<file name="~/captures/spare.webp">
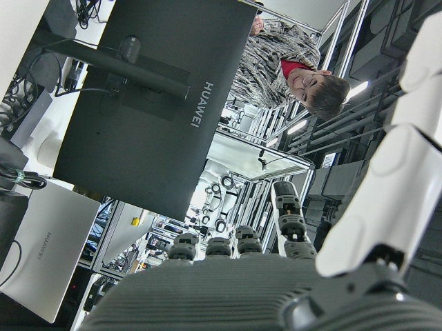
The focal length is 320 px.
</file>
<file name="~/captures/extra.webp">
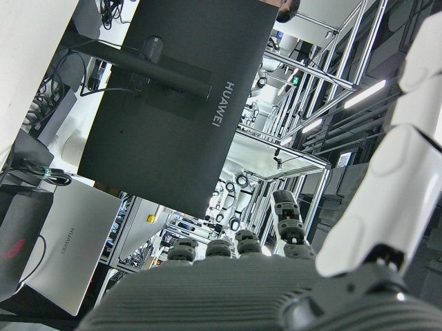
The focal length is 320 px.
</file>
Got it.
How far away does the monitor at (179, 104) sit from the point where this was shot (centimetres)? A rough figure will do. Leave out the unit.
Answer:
73
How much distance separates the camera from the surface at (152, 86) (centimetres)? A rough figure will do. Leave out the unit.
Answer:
74
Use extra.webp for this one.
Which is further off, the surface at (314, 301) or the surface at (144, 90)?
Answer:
surface at (144, 90)
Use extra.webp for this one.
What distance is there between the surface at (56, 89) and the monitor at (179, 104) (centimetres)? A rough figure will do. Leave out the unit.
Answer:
27
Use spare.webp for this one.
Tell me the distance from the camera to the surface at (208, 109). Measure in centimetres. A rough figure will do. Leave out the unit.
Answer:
73
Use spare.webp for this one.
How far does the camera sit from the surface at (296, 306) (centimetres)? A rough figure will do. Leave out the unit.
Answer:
8
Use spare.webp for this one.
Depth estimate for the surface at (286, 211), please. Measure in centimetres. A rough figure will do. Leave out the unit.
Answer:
21
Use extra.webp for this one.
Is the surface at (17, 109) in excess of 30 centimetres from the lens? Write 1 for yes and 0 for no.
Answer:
1
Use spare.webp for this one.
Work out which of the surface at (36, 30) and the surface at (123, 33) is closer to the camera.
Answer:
surface at (36, 30)
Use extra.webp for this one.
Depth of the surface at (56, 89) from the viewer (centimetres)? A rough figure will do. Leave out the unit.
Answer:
70
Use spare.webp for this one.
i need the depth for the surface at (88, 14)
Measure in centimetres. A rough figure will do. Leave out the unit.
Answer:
80
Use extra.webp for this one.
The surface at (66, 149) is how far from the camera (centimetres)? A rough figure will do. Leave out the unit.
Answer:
87
